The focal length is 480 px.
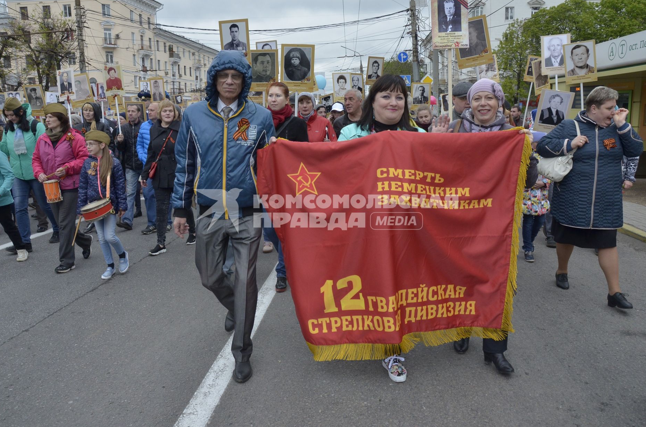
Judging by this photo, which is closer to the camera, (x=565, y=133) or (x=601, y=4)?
(x=565, y=133)

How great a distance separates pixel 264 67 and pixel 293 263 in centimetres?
639

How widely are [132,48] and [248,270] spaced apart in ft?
228

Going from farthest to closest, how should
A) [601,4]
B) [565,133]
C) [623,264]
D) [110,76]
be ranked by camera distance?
[601,4]
[110,76]
[623,264]
[565,133]

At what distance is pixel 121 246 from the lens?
235 inches

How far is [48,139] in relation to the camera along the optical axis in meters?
6.30

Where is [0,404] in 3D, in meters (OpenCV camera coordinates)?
(-2.02, 1.20, 3.03)

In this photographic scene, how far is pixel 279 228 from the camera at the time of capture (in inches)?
129

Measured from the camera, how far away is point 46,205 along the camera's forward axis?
305 inches

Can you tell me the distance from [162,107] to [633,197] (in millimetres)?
9874

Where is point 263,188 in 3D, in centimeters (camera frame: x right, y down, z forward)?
(-41, -17, 335)

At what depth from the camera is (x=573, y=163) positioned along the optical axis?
459cm

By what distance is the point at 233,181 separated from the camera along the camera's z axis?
329 cm

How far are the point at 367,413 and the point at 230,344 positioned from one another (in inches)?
56.4

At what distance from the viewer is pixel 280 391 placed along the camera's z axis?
123 inches

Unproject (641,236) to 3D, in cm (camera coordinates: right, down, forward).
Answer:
(473, 35, 715)

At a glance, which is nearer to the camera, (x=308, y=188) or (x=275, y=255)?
(x=308, y=188)

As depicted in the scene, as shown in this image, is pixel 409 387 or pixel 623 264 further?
pixel 623 264

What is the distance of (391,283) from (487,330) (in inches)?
32.7

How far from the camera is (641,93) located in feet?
47.6

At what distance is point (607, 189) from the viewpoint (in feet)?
14.7

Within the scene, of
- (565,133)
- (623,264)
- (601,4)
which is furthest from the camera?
(601,4)

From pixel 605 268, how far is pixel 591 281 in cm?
85
